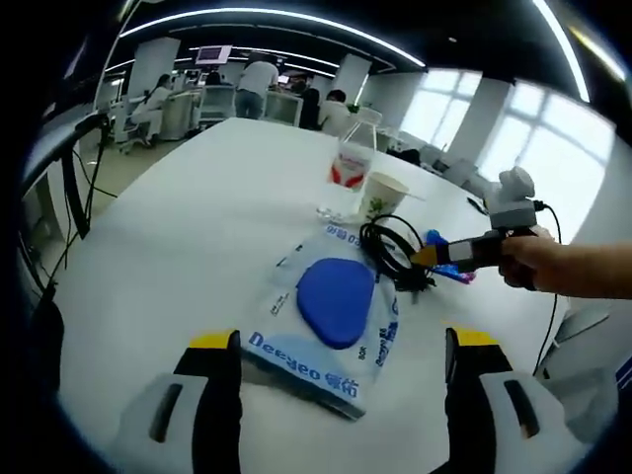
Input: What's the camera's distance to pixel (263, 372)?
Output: Pixel (263, 372) sits 12.8 cm from the camera.
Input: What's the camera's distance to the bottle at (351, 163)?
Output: The bottle at (351, 163) sits 26.0 cm from the camera.
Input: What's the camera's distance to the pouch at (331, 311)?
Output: The pouch at (331, 311) sits 18.0 cm from the camera.
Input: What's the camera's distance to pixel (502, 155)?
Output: Pixel (502, 155) sits 191.9 cm from the camera.
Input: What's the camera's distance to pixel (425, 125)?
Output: Pixel (425, 125) sits 332.4 cm from the camera.
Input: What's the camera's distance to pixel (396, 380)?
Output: Pixel (396, 380) sits 15.4 cm from the camera.
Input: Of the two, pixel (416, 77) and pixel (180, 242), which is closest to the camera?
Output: Depth-wise, of pixel (416, 77) and pixel (180, 242), the nearer is pixel (180, 242).
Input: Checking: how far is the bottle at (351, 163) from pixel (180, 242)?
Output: Measured point to point, the bottle at (351, 163) and pixel (180, 242) are 23.3 cm apart.
